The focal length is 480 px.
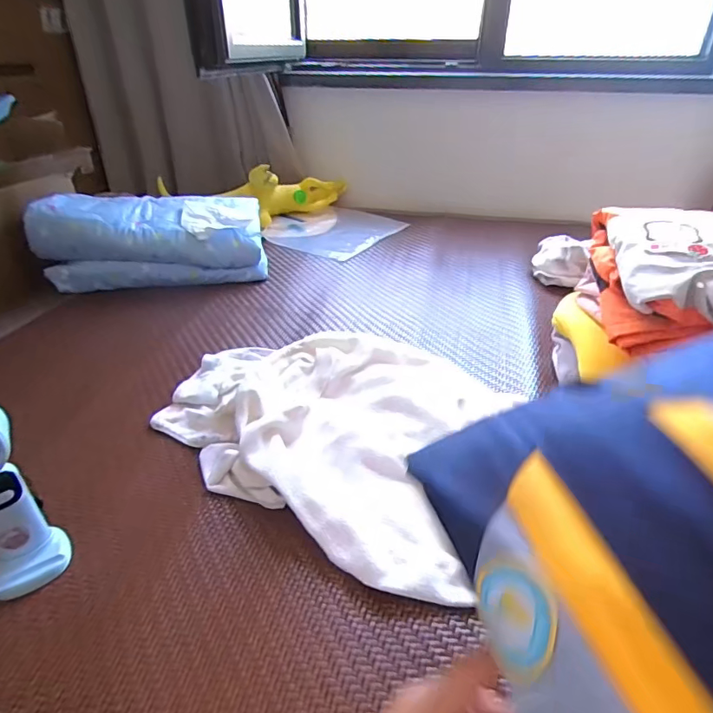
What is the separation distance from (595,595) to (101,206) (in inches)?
40.02

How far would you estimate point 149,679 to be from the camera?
376 millimetres

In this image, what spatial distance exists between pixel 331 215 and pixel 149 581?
3.476ft

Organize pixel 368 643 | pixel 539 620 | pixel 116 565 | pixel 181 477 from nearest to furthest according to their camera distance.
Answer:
pixel 539 620 → pixel 368 643 → pixel 116 565 → pixel 181 477

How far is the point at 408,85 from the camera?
1.316m

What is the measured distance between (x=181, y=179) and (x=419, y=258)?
810 mm

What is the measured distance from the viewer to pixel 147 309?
2.917ft

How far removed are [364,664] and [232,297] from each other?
697 mm

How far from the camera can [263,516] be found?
509 millimetres

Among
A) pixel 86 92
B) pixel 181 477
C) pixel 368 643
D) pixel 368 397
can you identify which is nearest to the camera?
pixel 368 643

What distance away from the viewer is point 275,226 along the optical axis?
1.221 meters

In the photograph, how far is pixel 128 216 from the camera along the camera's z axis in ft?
2.971

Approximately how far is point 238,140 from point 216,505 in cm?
114.0

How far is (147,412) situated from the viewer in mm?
627

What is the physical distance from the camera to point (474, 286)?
974 mm

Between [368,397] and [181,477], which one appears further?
[368,397]

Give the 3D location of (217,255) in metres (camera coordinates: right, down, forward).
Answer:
(-0.268, -0.195, 0.931)

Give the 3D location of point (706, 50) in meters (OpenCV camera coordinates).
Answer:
(0.843, -0.736, 1.163)

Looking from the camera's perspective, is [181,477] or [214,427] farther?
[214,427]

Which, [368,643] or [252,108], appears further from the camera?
[252,108]

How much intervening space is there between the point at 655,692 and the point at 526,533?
7.0 centimetres

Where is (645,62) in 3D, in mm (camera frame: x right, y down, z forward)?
(740, -753, 1236)

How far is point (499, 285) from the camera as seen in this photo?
0.974 meters
